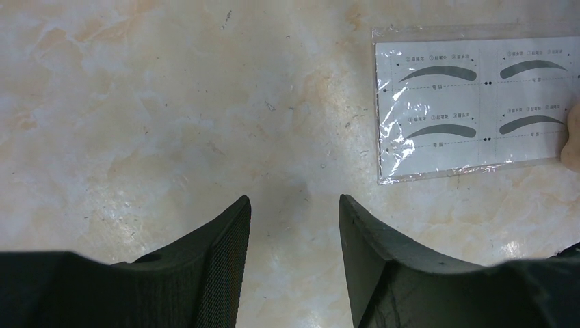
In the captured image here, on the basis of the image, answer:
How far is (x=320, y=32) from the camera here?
16.8 centimetres

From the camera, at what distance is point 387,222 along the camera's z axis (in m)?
0.191

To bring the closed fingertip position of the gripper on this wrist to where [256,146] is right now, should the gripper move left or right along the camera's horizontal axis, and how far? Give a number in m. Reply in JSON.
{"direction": "left", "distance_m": 0.022}

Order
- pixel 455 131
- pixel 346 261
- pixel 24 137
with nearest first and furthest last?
pixel 346 261 → pixel 24 137 → pixel 455 131

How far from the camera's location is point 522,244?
0.213 meters

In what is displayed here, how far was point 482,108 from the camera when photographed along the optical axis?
0.192 meters

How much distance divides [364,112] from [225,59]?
0.086m

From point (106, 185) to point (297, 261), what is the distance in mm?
118

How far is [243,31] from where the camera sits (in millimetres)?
161

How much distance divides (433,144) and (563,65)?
10.8cm

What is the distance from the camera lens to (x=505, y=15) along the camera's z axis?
18.7 centimetres

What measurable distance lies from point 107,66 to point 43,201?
3.12 inches

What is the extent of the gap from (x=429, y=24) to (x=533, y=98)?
9.2 centimetres

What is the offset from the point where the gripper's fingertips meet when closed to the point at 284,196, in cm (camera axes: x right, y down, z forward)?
(-0.6, 0.0, 2.8)

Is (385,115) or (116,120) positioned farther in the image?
(385,115)

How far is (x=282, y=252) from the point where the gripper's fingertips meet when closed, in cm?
4.8

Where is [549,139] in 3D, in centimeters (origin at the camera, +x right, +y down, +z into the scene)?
(17.8, -1.8, 20.5)

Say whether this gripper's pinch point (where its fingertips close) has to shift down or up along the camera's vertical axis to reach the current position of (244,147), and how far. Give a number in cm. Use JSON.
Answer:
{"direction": "up", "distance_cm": 2.9}

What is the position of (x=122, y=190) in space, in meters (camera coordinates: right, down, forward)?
(-0.094, 0.014, 0.160)

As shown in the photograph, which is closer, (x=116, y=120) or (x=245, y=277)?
(x=116, y=120)

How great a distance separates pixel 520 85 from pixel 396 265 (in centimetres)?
19.7

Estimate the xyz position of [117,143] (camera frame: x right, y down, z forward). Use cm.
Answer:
(-9.5, -1.1, 15.7)

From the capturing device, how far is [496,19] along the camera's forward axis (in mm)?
186

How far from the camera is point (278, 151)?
173mm

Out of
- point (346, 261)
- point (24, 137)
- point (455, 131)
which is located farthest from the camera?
point (455, 131)

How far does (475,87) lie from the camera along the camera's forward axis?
0.621ft

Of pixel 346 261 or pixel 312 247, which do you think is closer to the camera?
pixel 346 261
